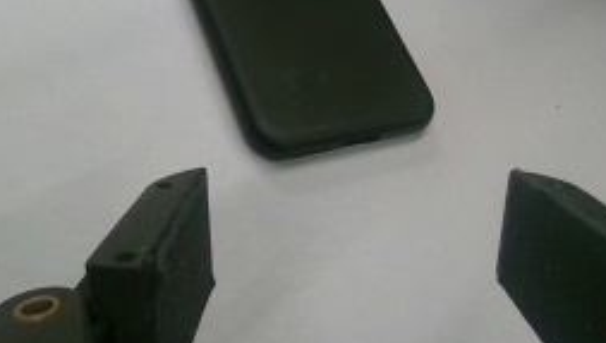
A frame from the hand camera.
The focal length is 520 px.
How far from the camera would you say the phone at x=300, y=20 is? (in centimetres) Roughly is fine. Roughly 20 centimetres from the viewpoint.
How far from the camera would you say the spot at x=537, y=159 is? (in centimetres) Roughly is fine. Roughly 22 centimetres from the viewpoint.
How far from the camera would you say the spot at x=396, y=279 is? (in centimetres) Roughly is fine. Roughly 17 centimetres from the viewpoint.
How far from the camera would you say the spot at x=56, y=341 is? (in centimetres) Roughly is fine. Roughly 6 centimetres from the viewpoint.
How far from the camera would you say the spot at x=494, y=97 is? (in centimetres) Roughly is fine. Roughly 23 centimetres from the viewpoint.
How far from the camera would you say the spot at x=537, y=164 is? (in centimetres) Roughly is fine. Roughly 22 centimetres from the viewpoint.
